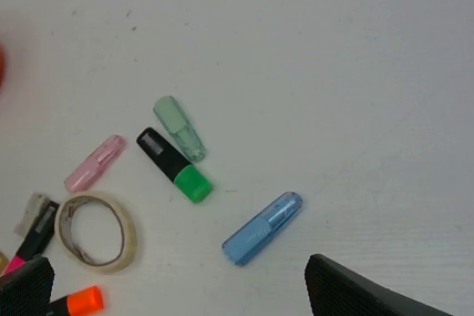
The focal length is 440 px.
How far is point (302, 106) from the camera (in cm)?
42.5
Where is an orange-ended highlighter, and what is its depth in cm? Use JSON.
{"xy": [83, 303], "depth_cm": 43.9}
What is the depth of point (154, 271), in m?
0.437
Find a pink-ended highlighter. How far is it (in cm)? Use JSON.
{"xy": [93, 166], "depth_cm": 48.9}
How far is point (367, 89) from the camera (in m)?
0.405
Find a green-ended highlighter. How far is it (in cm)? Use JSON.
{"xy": [169, 161], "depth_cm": 44.7}
